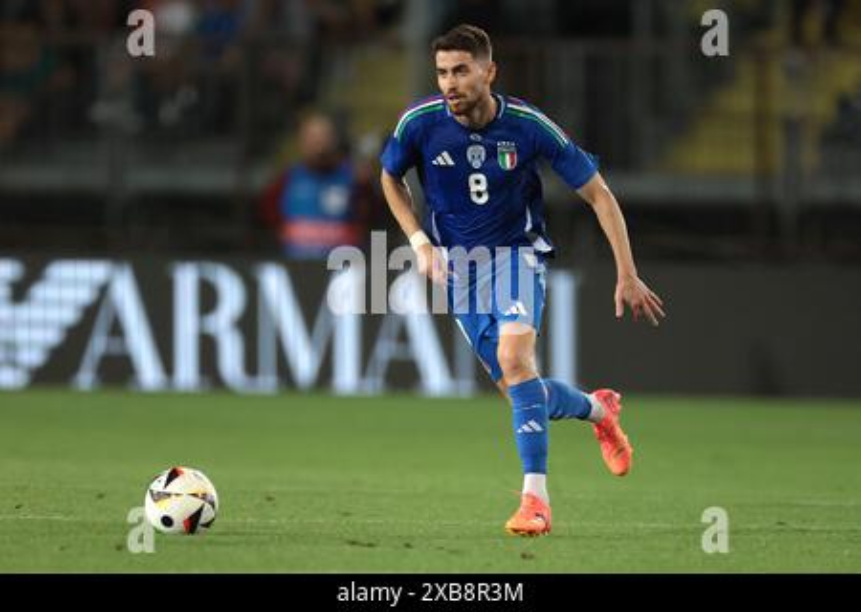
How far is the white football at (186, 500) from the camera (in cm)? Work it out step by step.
Edge pixels: (143, 500), (218, 500)
Actual span: about 31.3 cm
Span in pixels = 218 - 143 = 75 px
Focal length: about 2180 px
Distance = focal length * actual span / span in pixels = 2180 * 31.3 / 75 = 909.8 cm
